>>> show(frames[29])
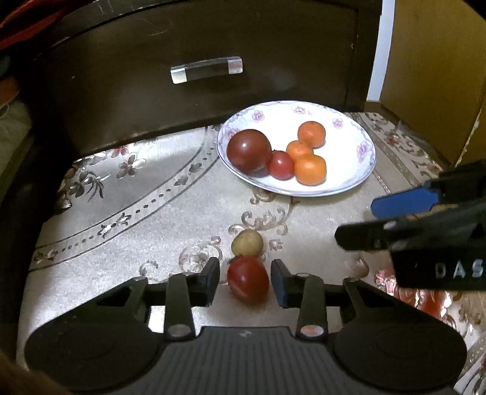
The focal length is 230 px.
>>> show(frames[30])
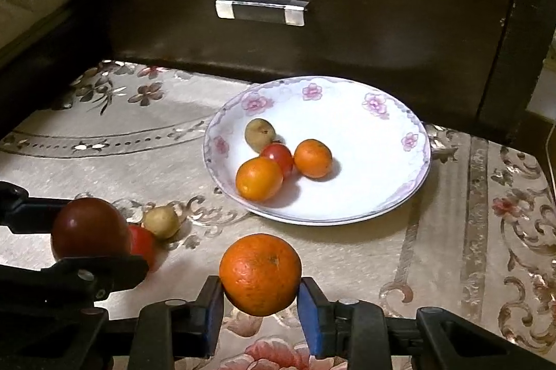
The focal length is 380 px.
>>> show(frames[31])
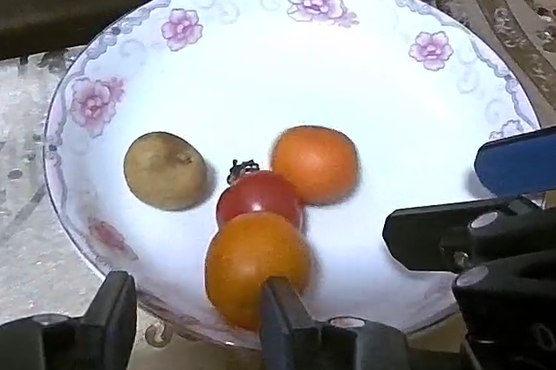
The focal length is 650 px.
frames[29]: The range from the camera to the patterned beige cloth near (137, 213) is 22.1 centimeters.
